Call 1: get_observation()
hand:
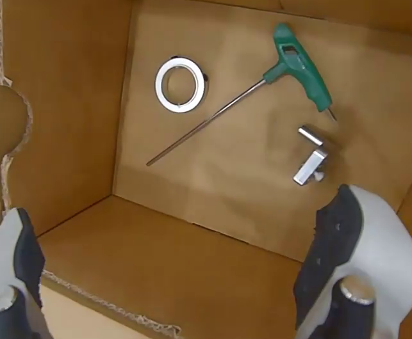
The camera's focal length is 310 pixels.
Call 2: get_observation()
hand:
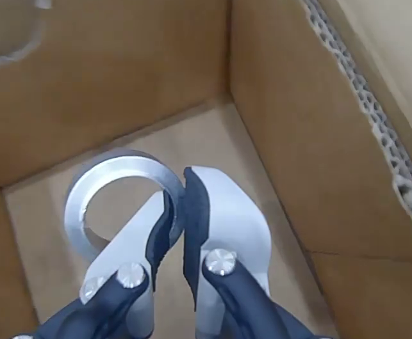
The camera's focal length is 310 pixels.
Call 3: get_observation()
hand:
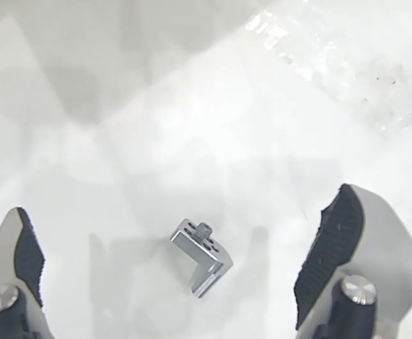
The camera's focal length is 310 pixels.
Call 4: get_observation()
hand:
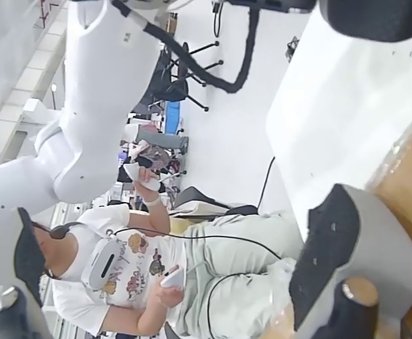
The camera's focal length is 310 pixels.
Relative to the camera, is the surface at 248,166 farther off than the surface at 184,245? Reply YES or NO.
YES
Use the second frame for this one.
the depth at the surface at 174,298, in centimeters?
The surface at 174,298 sits about 22.3cm away.
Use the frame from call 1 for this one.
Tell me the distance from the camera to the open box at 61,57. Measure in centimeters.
I'd estimate 23.0cm.
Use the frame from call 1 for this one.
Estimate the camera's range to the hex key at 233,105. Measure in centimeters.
The camera is 29.8cm from the hex key at 233,105.
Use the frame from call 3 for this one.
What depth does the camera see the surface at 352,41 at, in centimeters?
Close to 22.7cm.
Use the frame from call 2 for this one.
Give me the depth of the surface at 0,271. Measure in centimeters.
Estimated at 21.6cm.
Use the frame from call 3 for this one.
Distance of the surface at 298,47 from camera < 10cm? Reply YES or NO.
NO
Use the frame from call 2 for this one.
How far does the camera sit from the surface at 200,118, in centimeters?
Looks like 25.5cm.
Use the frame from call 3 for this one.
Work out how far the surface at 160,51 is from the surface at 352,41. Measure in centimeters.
It's about 13.9cm.
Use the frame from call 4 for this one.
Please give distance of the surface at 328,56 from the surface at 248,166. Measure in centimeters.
Best guess: 180.3cm.
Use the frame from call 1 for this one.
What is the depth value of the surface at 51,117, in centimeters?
The camera is 23.7cm from the surface at 51,117.
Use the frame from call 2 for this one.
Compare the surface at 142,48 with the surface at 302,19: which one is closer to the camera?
That's the surface at 302,19.
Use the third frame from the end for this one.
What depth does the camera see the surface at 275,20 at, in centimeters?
Estimated at 12.3cm.
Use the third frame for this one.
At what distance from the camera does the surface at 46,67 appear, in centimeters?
The surface at 46,67 sits about 22.3cm away.
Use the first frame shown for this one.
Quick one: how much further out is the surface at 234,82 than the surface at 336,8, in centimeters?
Something like 7.6cm.
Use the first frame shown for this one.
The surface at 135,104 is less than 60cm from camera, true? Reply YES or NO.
YES
